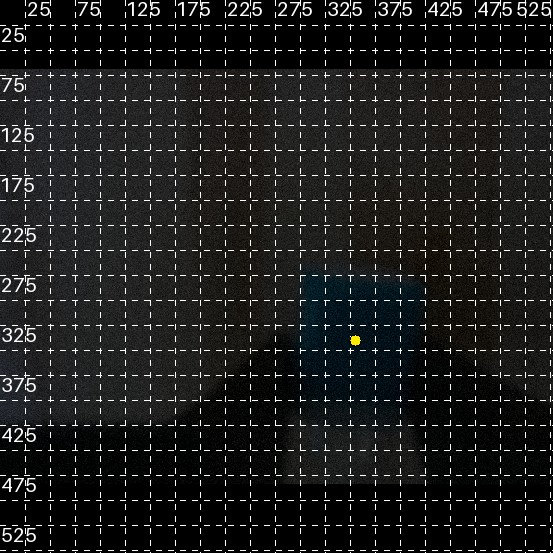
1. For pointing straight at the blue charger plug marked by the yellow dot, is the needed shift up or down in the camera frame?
up
